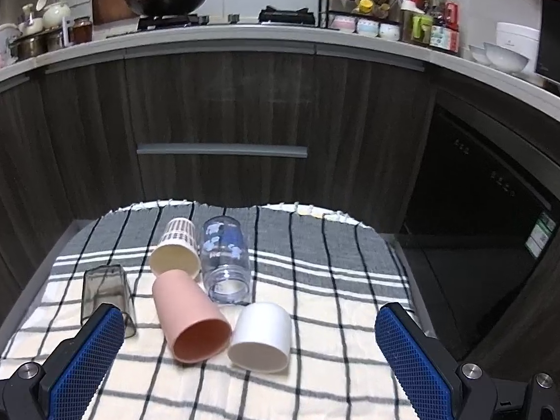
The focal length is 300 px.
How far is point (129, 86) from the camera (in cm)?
85.4
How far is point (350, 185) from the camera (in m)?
1.011
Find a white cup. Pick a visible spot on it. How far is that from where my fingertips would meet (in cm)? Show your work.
Where the fingertips would meet: at (252, 302), depth ≈ 12.9 cm
White cup: at (260, 346), depth ≈ 28.5 cm
Ahead = object depth - fingertip depth = 28.5 - 12.9 = 15.6 cm
Right of the fingertips ≈ 0.9 cm
Down from the fingertips ≈ 9.1 cm
Straight-line distance = sqrt(ahead^2 + right^2 + down^2) = sqrt(15.6^2 + 0.9^2 + 9.1^2) = 18.1 cm
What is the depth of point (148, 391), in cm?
28.8
